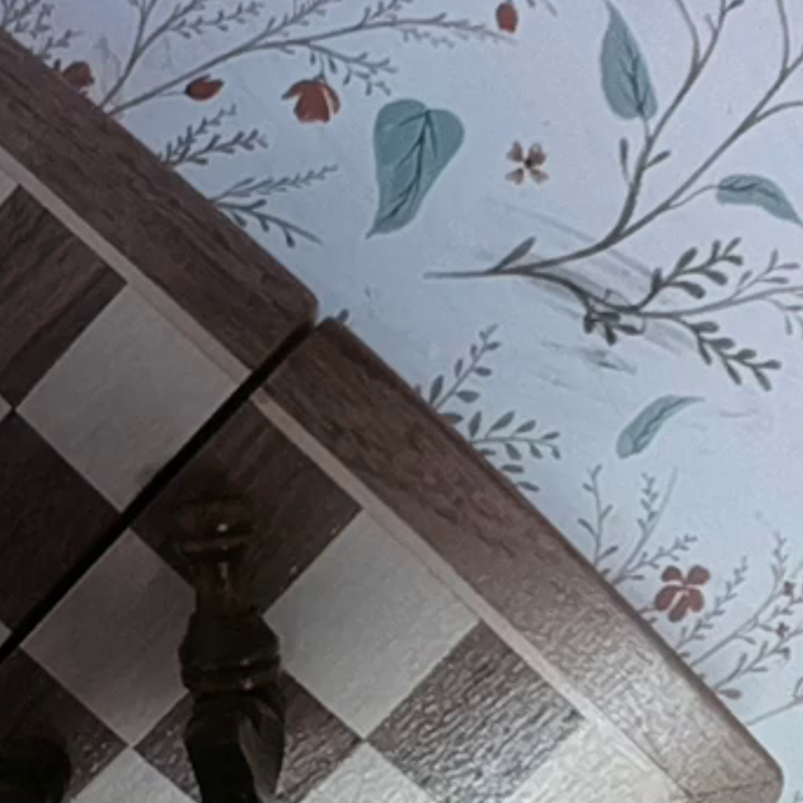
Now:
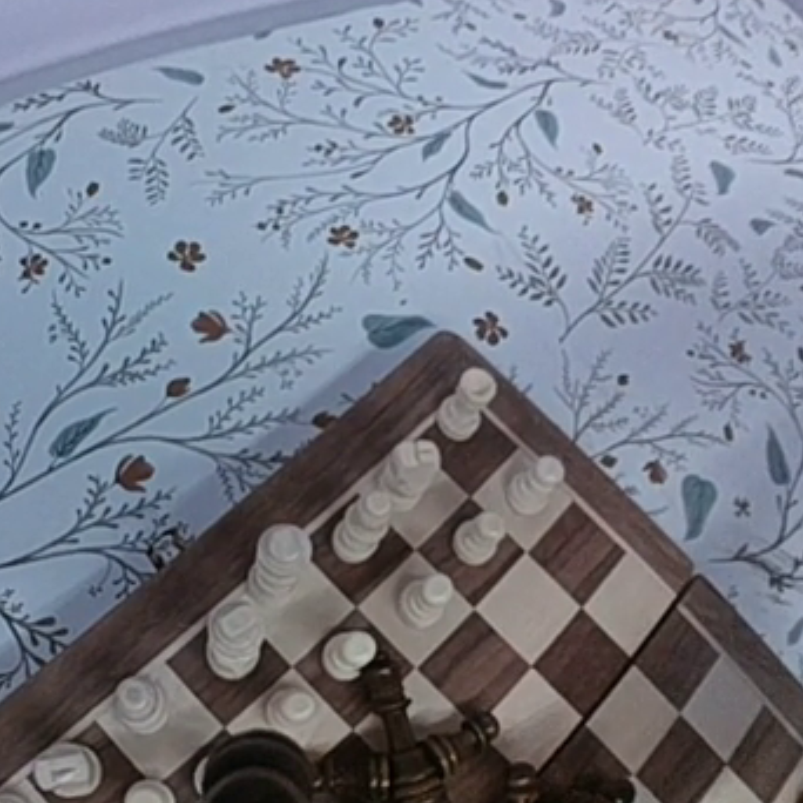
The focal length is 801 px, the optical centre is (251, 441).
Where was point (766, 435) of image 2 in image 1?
[603, 22]
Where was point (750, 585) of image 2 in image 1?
[532, 327]
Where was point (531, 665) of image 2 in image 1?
out of view
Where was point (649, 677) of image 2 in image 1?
[166, 555]
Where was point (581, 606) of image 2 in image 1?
[11, 407]
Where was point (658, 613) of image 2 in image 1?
[199, 416]
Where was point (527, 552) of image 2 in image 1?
out of view
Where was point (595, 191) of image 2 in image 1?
out of view
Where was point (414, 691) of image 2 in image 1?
out of view
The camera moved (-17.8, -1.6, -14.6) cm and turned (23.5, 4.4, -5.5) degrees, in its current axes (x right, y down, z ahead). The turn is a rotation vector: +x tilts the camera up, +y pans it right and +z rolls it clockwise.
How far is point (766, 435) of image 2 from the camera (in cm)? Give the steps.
In image 1: (603, 22)
Lens distortion: too large to triangulate
Estimated depth: about 34.0 cm
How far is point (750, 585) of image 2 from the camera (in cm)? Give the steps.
In image 1: (532, 327)
Lens distortion: too large to triangulate
Estimated depth: about 30.8 cm
